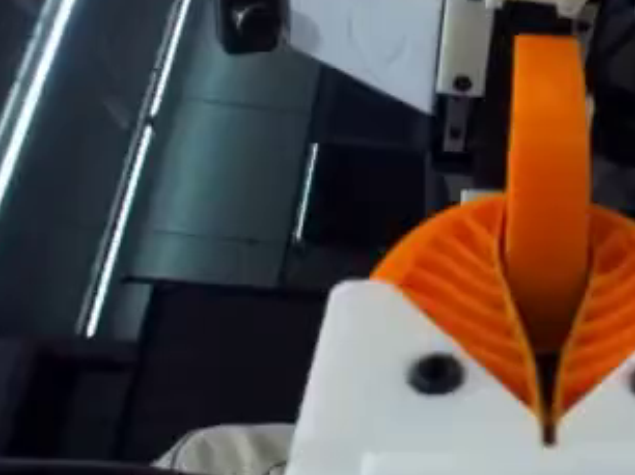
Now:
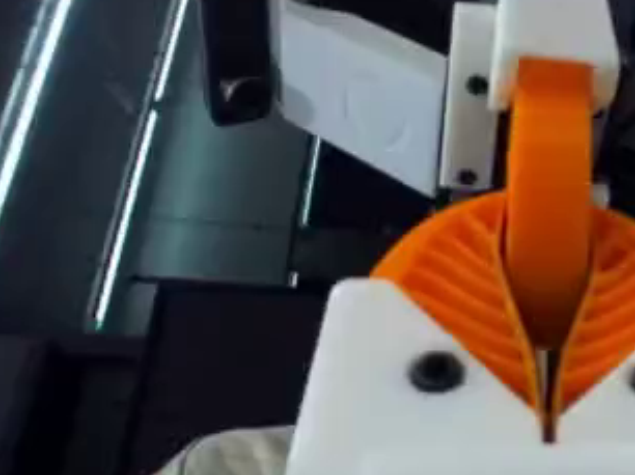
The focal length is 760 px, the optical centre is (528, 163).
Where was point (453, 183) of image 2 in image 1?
[449, 90]
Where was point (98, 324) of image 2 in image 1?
[91, 329]
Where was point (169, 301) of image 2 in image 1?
[163, 304]
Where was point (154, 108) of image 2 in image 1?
[149, 124]
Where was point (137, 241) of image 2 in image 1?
[131, 252]
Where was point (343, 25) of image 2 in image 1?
out of view
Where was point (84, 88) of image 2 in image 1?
[80, 99]
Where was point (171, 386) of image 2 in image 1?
[163, 389]
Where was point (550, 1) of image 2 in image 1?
out of view
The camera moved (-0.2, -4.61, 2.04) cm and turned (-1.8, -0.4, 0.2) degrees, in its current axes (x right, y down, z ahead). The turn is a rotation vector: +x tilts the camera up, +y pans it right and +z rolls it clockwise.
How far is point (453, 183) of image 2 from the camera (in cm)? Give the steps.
In image 1: (449, 90)
Lens distortion: small
Corrected for the turn = (449, 90) rotated by (1.8, 0.4, -0.2) degrees = (454, 66)
Disparity in y = 66 - 183 = -117 px
Pixels from centre = 66 - 163 = -97 px
Depth = (focal length * move down - pixels from centre * move ahead) / disparity = (760 * (-4.61) - (-97) * 2.04) / (-117) = (-3503.6 - (-197.88)) / (-117) = -3305.72 / (-117) = 28.3 cm
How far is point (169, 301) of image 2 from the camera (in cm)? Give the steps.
In image 1: (163, 304)
Lens distortion: small
Corrected for the turn = (163, 304) rotated by (1.8, 0.4, -0.2) degrees = (172, 280)
Disparity in y = 280 - 301 = -21 px
Pixels from centre = 280 - 163 = 117 px
Depth = (focal length * move down - pixels from centre * move ahead) / disparity = (760 * (-4.61) - 117 * 2.04) / (-21) = (-3503.6 - 238.68) / (-21) = -3742.28 / (-21) = 178.2 cm
